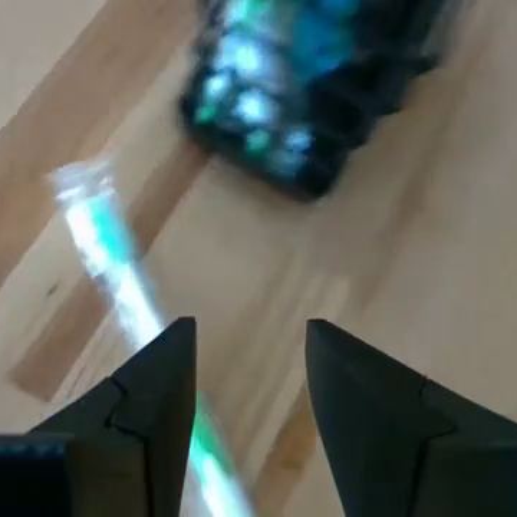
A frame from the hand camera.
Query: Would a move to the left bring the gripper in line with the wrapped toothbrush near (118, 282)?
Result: Yes
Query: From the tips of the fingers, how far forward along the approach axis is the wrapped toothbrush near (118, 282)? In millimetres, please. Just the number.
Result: 95
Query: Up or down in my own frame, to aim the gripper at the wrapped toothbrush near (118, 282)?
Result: down
